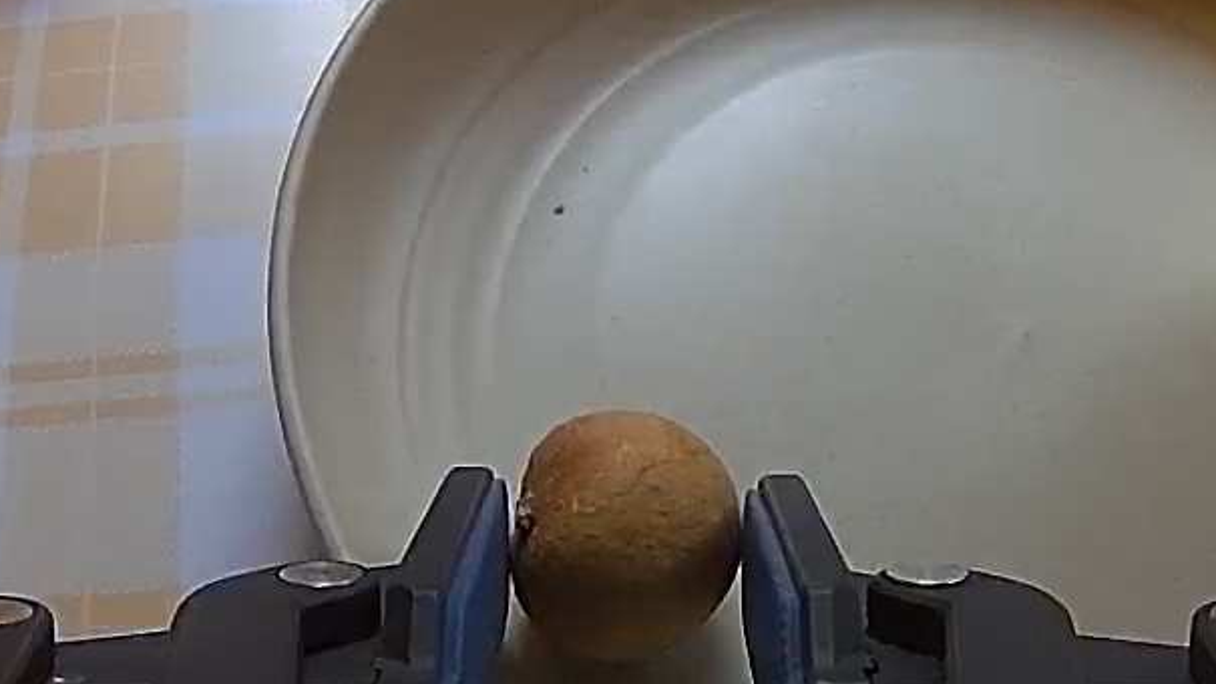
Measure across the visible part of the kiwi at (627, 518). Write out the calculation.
True size ~ 2.6 cm
Edge pixels: (627, 411), (627, 662)
Apparent size = 662 - 411 = 251 px
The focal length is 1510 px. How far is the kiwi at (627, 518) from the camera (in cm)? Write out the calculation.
Distance = focal length * true size / apparent size = 1510 * 2.6 / 251 = 15.6 cm
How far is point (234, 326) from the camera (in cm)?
20.4
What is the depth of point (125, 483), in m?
0.187
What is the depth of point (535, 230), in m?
0.212
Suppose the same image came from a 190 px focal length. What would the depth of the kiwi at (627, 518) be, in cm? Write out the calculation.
Distance = focal length * true size / apparent size = 190 * 2.6 / 251 = 2.0 cm
